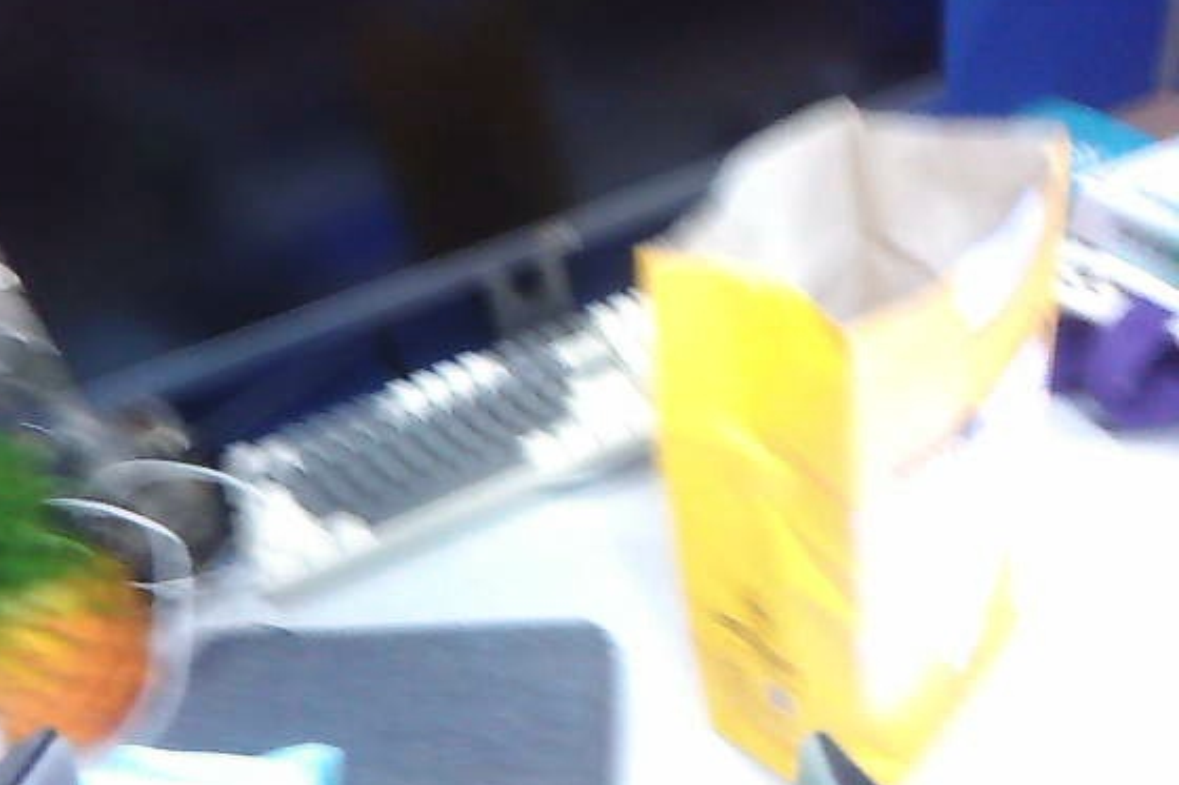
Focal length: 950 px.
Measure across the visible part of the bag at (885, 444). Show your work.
Physical span ≈ 14.5 cm
Opposite edges: (660, 423), (1023, 458)
Apparent span = sqrt((1023 - 660)^2 + (458 - 423)^2) = 365 px
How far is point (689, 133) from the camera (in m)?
0.634
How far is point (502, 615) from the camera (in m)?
0.592
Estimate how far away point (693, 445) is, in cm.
37.9
